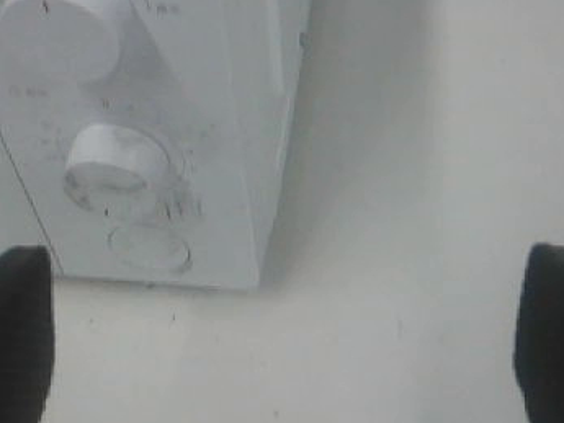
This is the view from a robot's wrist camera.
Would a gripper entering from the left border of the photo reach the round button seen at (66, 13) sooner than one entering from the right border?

yes

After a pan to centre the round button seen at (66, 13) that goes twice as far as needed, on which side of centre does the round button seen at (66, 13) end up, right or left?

right

